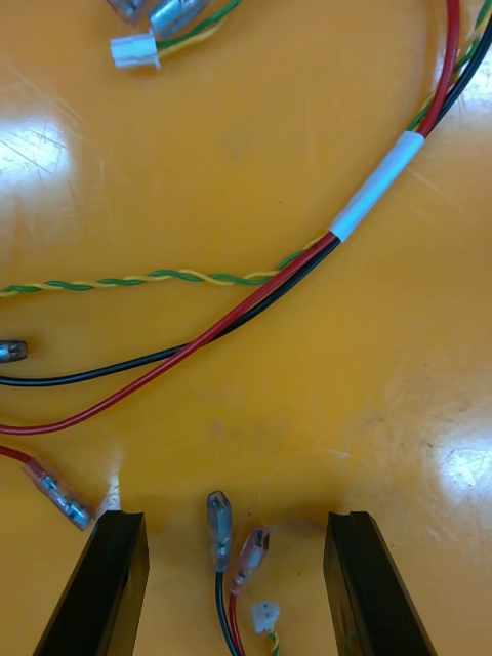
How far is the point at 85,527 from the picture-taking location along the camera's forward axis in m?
0.10

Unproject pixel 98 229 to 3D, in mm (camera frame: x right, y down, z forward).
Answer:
(-29, -21, 85)

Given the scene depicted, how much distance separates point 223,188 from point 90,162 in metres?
0.03

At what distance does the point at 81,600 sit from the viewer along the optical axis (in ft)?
0.25

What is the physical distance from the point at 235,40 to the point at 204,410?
0.254ft

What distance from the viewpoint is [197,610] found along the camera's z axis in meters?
0.12

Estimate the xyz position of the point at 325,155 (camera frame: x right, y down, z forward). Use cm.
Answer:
(1.8, -3.5, 8.1)

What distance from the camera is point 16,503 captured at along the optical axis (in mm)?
105

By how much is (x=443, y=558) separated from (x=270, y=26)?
0.13 meters

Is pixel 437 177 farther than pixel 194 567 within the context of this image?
No

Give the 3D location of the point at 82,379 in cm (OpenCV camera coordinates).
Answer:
(-3.6, 1.2, 9.4)

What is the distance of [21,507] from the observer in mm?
105

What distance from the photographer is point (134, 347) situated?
9.3cm

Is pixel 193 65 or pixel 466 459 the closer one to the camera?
pixel 193 65

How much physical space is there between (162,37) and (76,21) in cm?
1.7

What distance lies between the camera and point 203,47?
76 mm

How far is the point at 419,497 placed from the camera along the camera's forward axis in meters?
0.10

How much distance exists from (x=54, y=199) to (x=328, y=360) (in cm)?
6.9

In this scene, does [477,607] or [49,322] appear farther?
[477,607]

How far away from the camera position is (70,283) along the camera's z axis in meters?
0.09

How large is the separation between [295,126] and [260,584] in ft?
0.38
